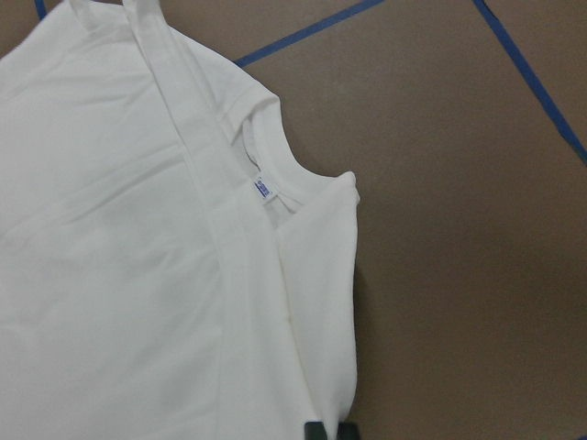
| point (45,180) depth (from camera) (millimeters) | 392 |
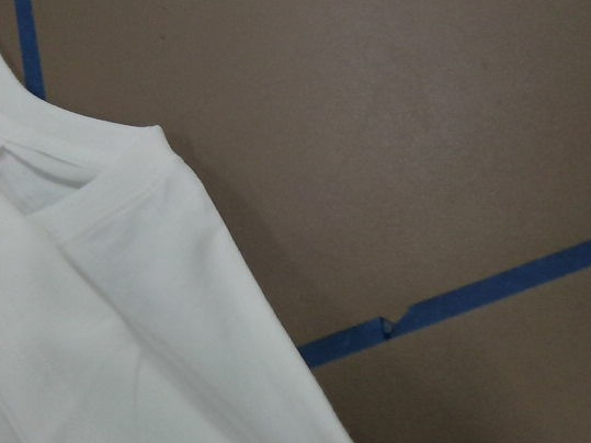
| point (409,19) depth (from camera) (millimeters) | 258 |
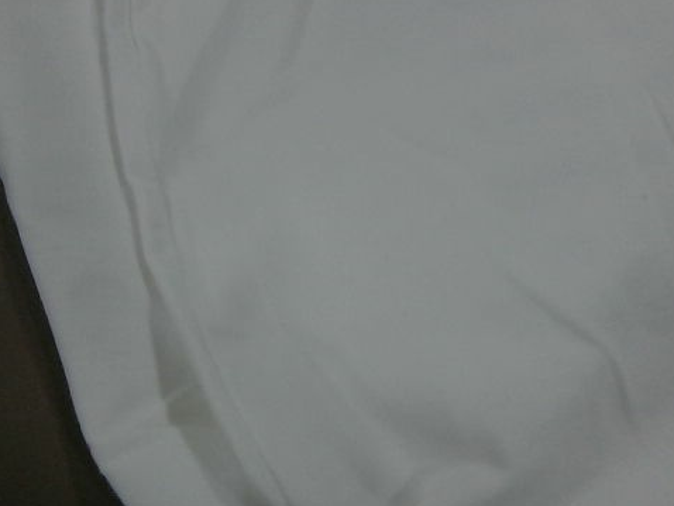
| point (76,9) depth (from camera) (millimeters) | 243 |
